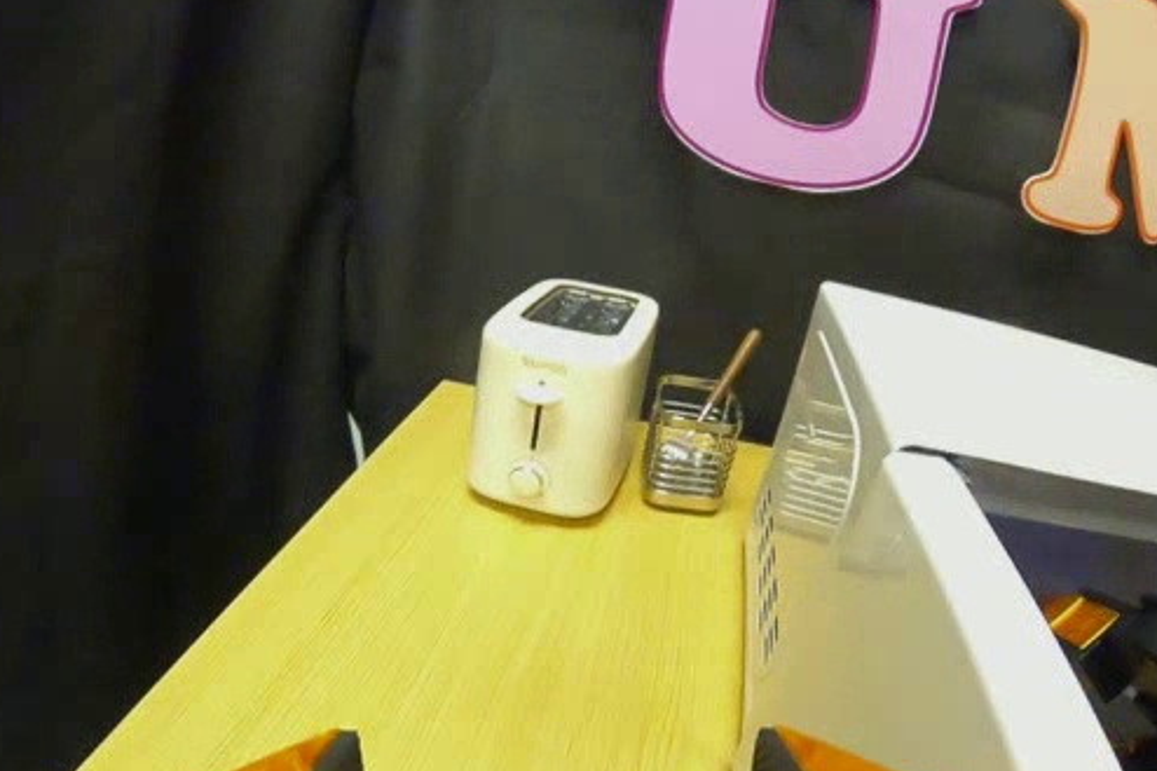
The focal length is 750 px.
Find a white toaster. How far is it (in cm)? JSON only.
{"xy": [558, 383], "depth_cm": 53.2}
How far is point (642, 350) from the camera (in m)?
0.561
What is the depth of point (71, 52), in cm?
37.0
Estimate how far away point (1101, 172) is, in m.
0.537
